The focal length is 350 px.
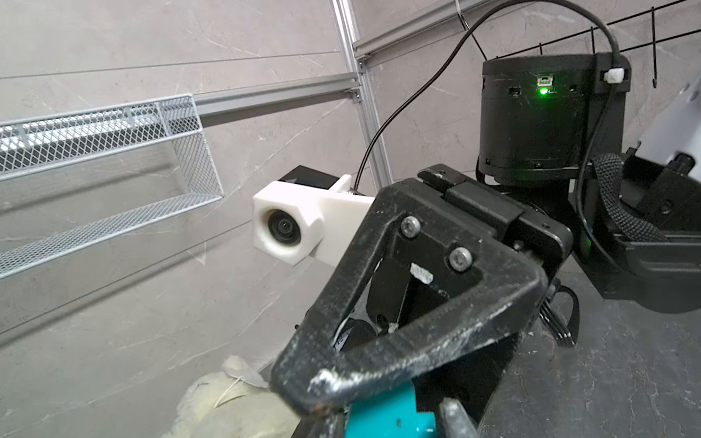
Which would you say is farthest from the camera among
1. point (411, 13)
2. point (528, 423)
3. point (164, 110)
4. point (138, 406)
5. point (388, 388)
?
point (411, 13)

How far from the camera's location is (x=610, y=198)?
170 mm

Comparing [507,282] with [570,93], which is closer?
[507,282]

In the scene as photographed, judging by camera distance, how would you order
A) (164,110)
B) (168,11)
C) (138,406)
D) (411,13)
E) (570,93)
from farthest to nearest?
(411,13), (168,11), (138,406), (164,110), (570,93)

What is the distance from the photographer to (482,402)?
0.133m

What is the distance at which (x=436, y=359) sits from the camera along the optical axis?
0.096 metres

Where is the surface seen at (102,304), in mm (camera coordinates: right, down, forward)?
(-329, 109, 517)

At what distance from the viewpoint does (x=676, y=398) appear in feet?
1.072

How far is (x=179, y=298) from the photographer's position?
58.0 cm

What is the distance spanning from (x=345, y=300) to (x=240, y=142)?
0.598m

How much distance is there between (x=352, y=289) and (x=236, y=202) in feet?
1.869

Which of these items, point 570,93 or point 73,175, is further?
point 73,175

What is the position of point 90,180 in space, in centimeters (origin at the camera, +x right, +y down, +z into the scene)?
(-33.5, -4.6, 50.7)

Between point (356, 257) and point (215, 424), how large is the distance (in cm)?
31.3

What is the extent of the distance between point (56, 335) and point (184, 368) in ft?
0.540

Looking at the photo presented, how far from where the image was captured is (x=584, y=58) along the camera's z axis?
160 millimetres

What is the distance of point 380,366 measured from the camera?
0.094 m

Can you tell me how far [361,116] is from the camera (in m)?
0.862

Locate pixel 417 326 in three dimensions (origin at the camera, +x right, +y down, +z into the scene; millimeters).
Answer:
(20, 30, 103)

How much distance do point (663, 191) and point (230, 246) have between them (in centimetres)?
60.0

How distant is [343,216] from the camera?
0.176m

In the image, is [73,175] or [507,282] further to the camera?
[73,175]

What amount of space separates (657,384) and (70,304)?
712 mm
